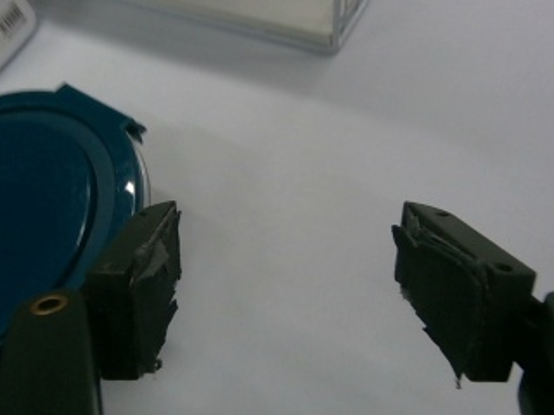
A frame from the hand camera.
> What is the direct line distance between the spot at pixel (85, 256) and the spot at pixel (296, 258) (millimetres)? Just the number.
106
> What is the direct line distance between the spot at pixel (312, 139) and the spot at pixel (267, 63) (millimetres)? Just the number.
75
> What is the direct line distance between the spot at pixel (378, 310) and the spot at pixel (248, 357) (millimetres)? Just the number.
68
> Range to the spot at pixel (378, 310) (millimetres)? Just the number.
187
> What's the camera depth reading for the spot at pixel (85, 256) (millimetres)? Just the number.
137
> Which is more close to camera, the spot at pixel (312, 139) or the spot at pixel (248, 357)?
spot at pixel (248, 357)
> From the camera, how far is the spot at pixel (296, 258) (millimetres)? Just the number.
203
> Looking at this photo, is the spot at pixel (51, 270) or the spot at pixel (267, 63) farther from where the picture was taken?
spot at pixel (267, 63)
